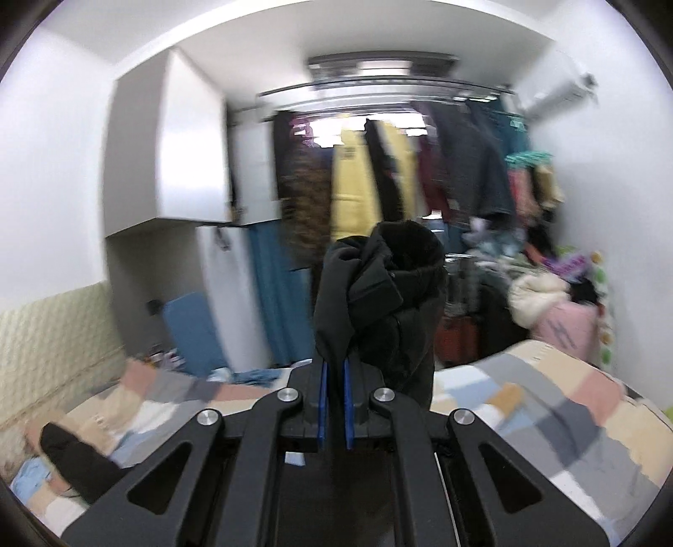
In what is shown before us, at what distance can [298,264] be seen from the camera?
1.590m

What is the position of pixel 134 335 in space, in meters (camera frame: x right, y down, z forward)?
(-1.109, 0.325, 1.120)

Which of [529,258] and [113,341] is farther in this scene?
[529,258]

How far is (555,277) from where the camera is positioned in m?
1.214

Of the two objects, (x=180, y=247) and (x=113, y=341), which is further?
(x=180, y=247)

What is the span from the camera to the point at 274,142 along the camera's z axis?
1247 millimetres

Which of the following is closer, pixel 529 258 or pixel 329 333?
pixel 329 333

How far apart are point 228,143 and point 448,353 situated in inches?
95.89

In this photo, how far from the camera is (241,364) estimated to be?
5.335 feet

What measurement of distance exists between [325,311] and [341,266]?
19 mm

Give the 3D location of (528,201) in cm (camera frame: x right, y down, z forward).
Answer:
(120.1, -46.8, 120.5)

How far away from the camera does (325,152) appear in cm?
114.8

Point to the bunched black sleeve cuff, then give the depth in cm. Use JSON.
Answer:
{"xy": [379, 290], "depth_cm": 9.5}

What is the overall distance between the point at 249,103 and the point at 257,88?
23.7 centimetres

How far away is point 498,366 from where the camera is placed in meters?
0.743

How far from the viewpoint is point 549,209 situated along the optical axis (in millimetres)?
1160

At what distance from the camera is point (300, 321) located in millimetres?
2168

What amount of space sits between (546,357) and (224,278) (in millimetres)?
1746
